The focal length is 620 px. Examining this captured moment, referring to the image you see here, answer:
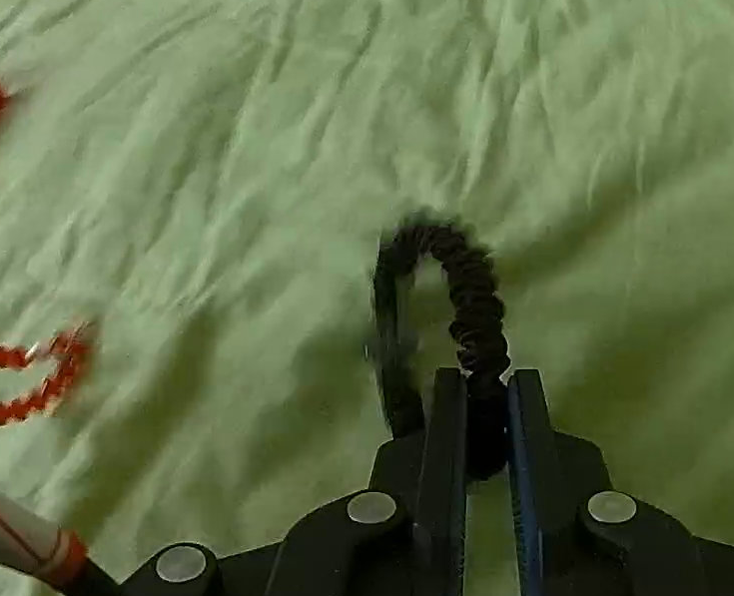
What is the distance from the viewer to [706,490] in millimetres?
112

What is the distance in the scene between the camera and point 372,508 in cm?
8.2

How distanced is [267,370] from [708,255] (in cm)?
12.2

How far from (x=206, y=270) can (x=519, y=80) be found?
0.12 metres

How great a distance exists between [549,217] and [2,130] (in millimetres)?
318

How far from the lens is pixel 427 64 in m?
0.20

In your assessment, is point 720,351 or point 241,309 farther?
point 241,309

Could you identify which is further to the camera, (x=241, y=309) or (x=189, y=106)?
(x=189, y=106)

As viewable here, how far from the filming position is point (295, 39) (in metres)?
0.24

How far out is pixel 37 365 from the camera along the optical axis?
211mm

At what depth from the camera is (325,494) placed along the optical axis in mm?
148

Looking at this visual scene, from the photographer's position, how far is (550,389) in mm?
138

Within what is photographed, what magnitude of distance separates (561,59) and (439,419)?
0.14m

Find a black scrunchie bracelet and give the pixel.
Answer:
[464,298]

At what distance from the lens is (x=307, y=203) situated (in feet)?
0.64

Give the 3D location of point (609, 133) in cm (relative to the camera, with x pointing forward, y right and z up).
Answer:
(16.2, 7.0, 4.7)

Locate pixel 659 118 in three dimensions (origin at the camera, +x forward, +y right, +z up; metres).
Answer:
(0.157, 0.084, 0.052)

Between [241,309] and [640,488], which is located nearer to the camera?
[640,488]
